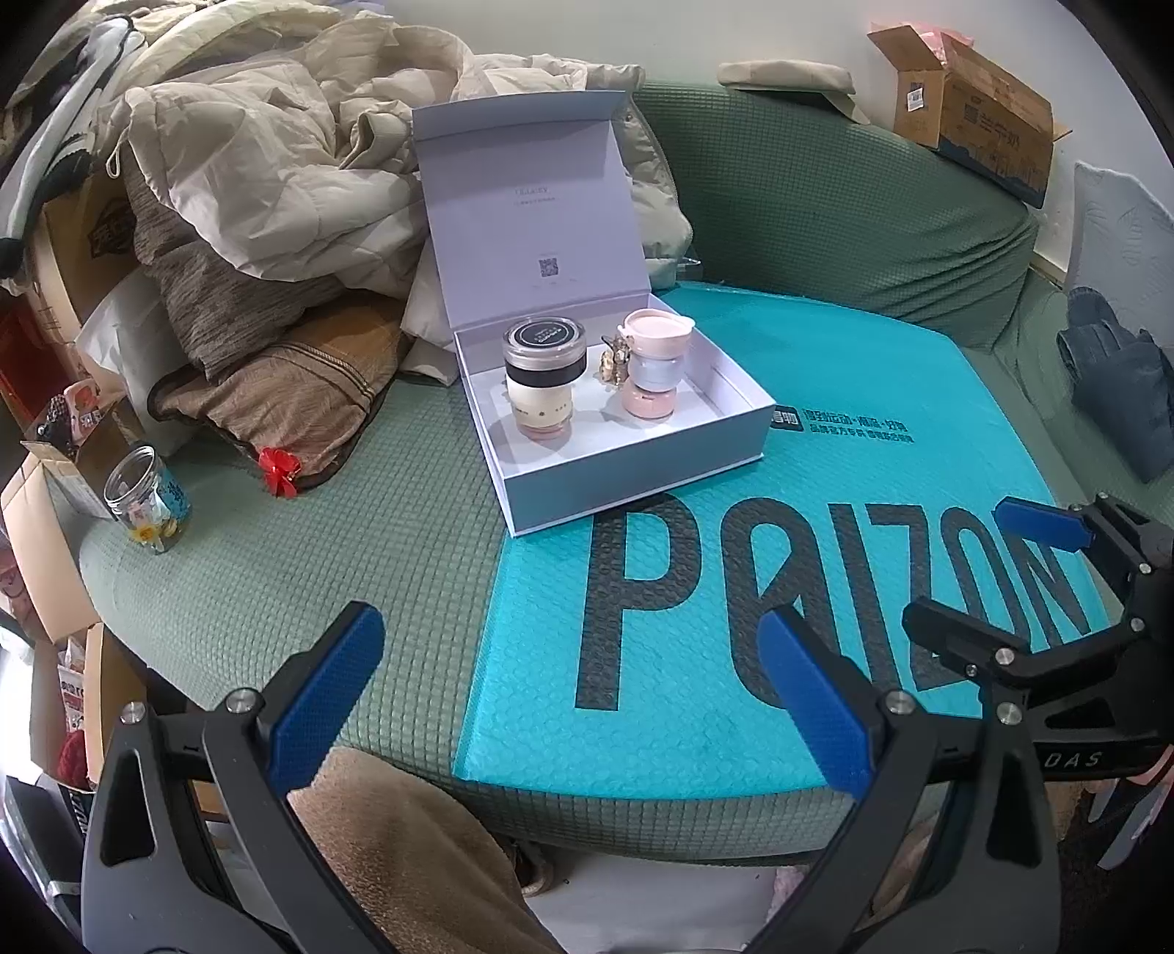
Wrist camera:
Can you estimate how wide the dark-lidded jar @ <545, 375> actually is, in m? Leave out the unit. 0.055
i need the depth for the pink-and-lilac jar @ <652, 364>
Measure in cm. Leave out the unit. 36.4
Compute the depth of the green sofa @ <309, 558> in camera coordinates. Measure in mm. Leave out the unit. 309
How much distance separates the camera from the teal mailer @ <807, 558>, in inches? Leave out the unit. 11.9
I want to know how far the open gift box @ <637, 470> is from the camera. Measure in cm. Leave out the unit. 31.7
